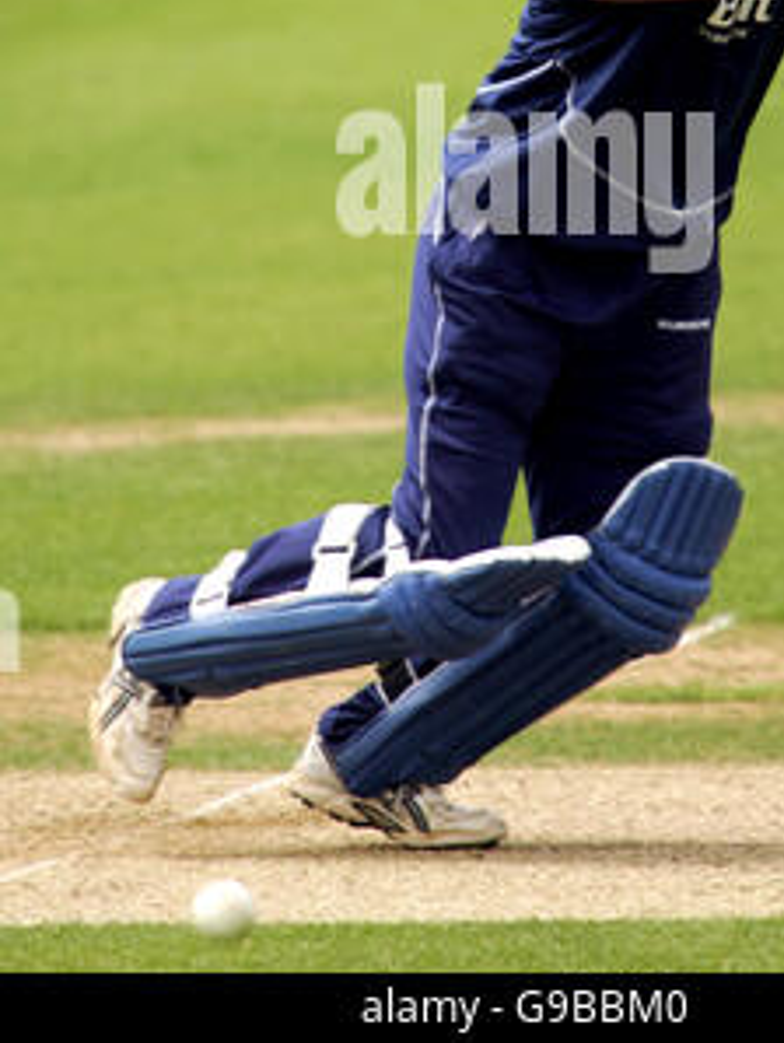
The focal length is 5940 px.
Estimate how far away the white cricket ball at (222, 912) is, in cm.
926.2
